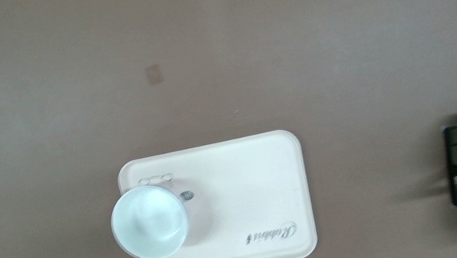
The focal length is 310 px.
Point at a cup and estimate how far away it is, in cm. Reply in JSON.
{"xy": [150, 219], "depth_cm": 52.0}
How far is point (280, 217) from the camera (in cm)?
51.8
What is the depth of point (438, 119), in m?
0.48
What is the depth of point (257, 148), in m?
0.50
